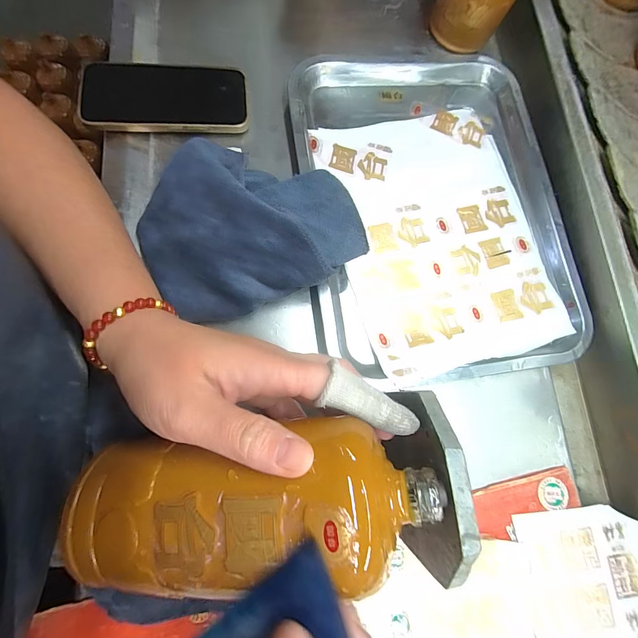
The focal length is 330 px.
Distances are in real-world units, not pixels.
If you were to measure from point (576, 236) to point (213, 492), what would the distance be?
1.314 feet

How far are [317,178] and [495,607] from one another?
378 mm

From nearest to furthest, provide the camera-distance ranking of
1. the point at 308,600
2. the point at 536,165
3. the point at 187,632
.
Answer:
the point at 308,600 < the point at 187,632 < the point at 536,165

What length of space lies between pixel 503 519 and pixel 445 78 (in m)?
0.466

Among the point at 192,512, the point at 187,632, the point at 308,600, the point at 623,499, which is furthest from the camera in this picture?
the point at 623,499

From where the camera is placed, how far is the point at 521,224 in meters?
0.355

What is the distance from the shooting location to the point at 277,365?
17.1 cm

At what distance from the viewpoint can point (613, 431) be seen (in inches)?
12.58

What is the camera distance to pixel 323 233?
0.874 feet

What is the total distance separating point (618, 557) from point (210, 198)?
1.527ft

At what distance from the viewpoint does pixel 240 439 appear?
0.140 meters

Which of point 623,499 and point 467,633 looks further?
point 623,499

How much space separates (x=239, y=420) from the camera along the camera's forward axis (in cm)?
14.5

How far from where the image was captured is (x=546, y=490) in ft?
0.966

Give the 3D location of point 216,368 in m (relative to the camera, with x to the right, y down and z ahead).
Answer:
(-0.049, 0.024, 0.160)

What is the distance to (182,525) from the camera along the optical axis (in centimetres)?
14.9

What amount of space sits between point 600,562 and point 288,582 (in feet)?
1.023

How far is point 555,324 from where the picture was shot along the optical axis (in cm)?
33.0

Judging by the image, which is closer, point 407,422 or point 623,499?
point 407,422

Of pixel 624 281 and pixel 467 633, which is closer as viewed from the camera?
pixel 467 633

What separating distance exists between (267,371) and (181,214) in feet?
0.608

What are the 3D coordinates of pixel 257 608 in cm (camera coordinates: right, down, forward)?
(-2.5, 11.8, 13.6)

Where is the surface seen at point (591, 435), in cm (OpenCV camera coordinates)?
(28.0, 12.0, 34.2)
